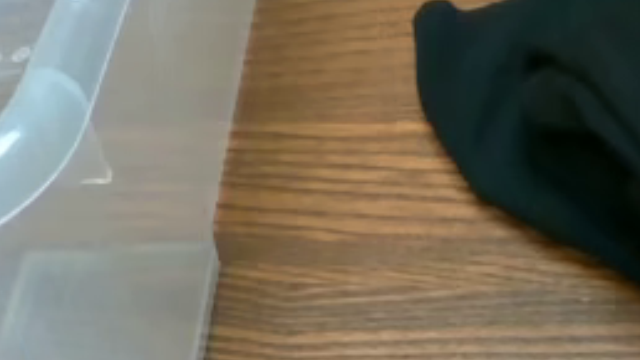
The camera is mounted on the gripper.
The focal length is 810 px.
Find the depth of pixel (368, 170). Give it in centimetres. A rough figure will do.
29 centimetres.

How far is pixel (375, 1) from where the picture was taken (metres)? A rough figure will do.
0.35 metres.

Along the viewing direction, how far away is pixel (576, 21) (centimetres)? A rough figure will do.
24 centimetres.

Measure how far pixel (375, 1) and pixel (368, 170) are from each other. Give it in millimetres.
98 millimetres.

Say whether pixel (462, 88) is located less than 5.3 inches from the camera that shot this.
No.

